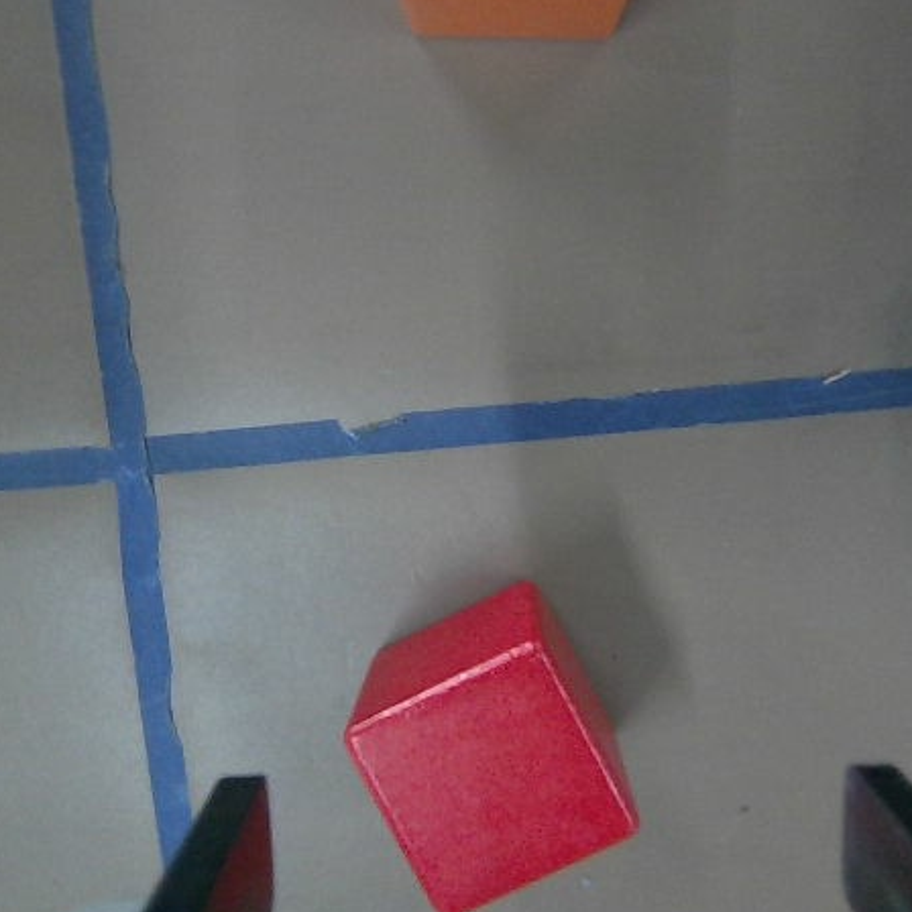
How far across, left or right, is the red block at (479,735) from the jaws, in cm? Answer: Around 1.2cm left.
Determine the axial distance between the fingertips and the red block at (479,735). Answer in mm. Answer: I'd say 43mm.
